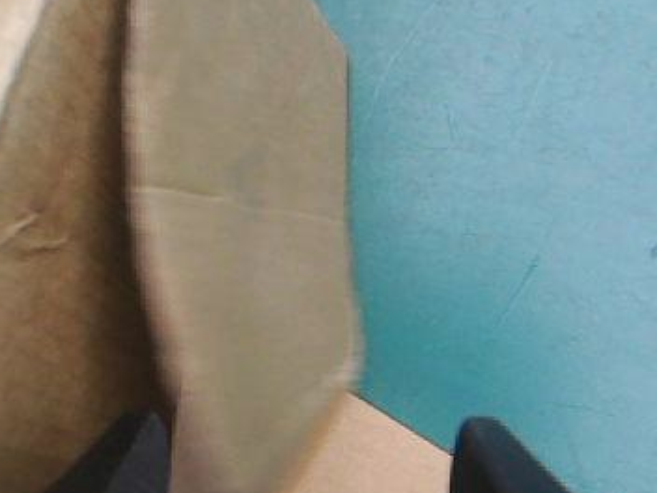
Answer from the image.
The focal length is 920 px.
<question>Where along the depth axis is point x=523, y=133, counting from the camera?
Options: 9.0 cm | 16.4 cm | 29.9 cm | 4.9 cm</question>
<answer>29.9 cm</answer>
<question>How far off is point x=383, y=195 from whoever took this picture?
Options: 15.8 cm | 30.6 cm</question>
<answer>30.6 cm</answer>
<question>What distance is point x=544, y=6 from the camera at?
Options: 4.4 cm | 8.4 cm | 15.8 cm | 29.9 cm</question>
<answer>29.9 cm</answer>
